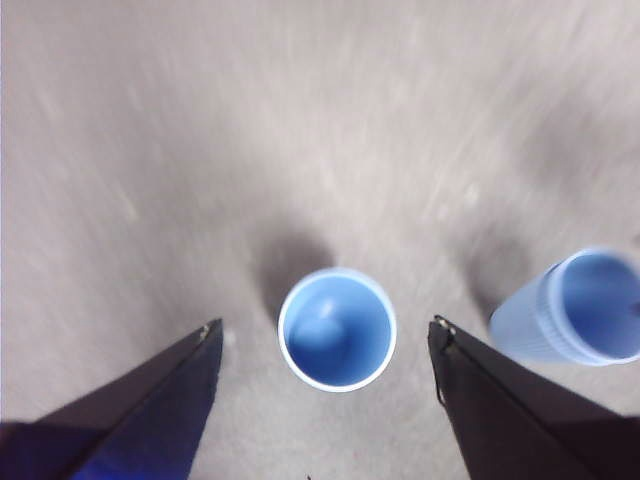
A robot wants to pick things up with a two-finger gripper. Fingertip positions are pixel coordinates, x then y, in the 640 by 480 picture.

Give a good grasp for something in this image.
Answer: [[328, 407], [394, 310]]

